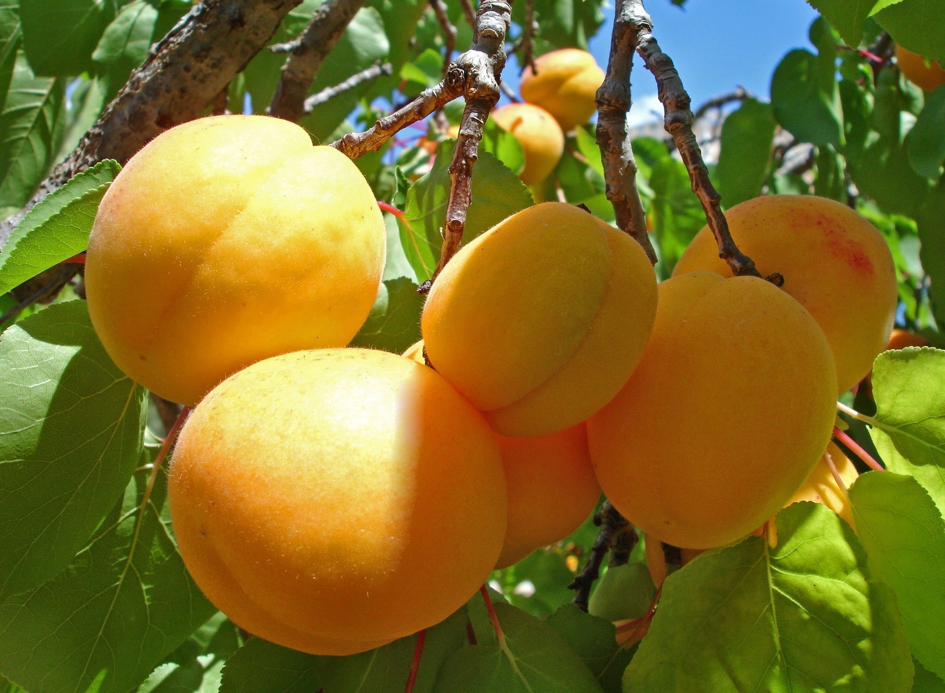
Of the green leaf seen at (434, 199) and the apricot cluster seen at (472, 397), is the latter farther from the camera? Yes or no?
no
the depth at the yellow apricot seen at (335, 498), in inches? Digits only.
5.5
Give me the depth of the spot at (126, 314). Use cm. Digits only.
15.7
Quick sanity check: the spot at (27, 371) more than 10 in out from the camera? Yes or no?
no
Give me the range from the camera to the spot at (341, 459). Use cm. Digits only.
14.0
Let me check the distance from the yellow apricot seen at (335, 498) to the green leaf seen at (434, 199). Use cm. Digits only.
9.4
